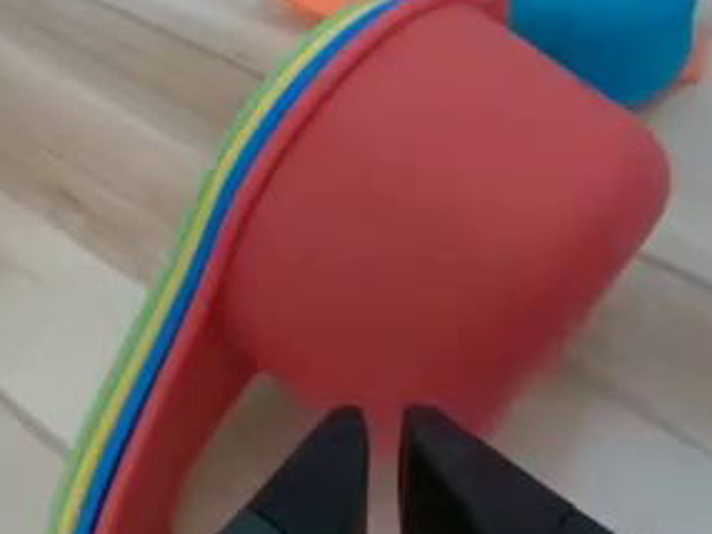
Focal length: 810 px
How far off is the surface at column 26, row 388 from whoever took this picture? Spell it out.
two hundred seven millimetres
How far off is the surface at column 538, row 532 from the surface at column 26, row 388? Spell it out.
one hundred seventy-one millimetres
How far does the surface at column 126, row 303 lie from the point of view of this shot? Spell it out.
two hundred nineteen millimetres
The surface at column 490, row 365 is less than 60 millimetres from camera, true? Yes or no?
no
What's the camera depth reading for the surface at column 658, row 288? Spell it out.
two hundred seven millimetres
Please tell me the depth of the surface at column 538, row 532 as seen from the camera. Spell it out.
seventy millimetres
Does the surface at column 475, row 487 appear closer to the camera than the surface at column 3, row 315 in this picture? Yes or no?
yes
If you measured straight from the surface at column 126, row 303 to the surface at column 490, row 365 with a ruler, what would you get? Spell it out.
one hundred thirteen millimetres
